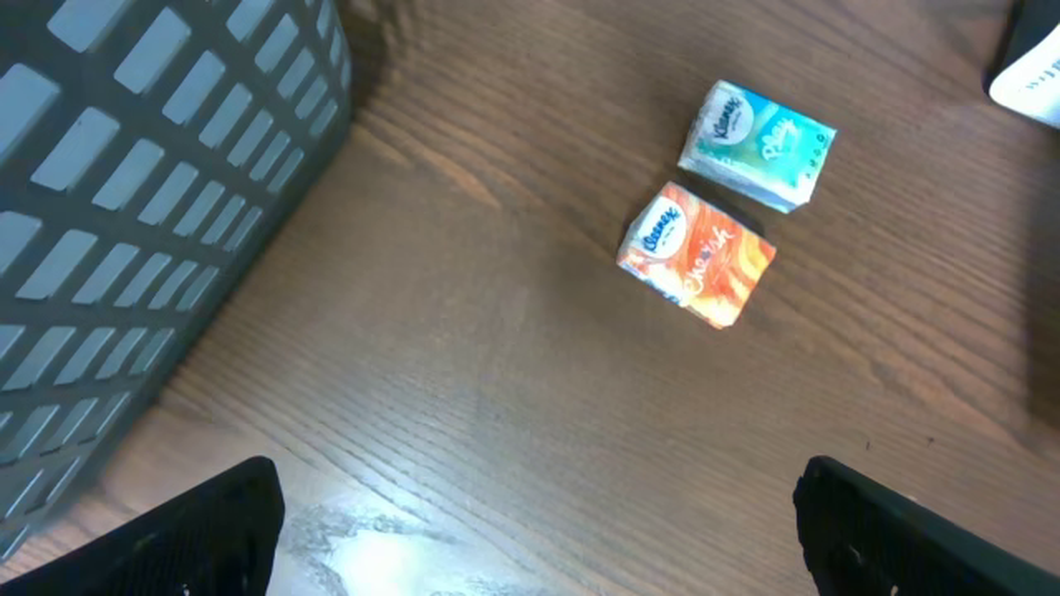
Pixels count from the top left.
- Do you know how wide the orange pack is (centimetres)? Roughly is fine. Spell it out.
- seven centimetres
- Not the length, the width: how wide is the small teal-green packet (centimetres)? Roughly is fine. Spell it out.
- five centimetres
